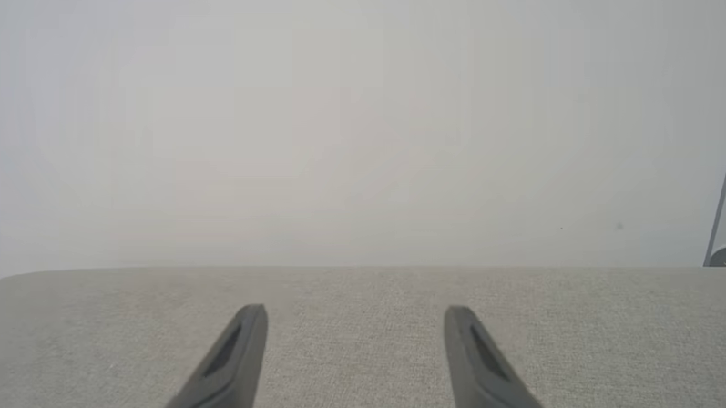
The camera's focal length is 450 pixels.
What's the distance from my viewpoint to the spot at (x=574, y=2)? Answer: 48.5 cm
Does the camera see the spot at (x=284, y=344) at a greater distance than the spot at (x=1, y=30)? (Y/N) Answer: N
Between the spot at (x=335, y=378) and the spot at (x=87, y=43), what's the distance? Answer: 60.0 cm
Check which of the spot at (x=670, y=209) and the spot at (x=335, y=378) is farther from the camera. Answer: the spot at (x=670, y=209)
Please tell me the depth of the spot at (x=398, y=9) as seen from the camera. Answer: 52.4 cm
I want to know how far the spot at (x=87, y=43) is from the camera. Answer: 62.2 cm
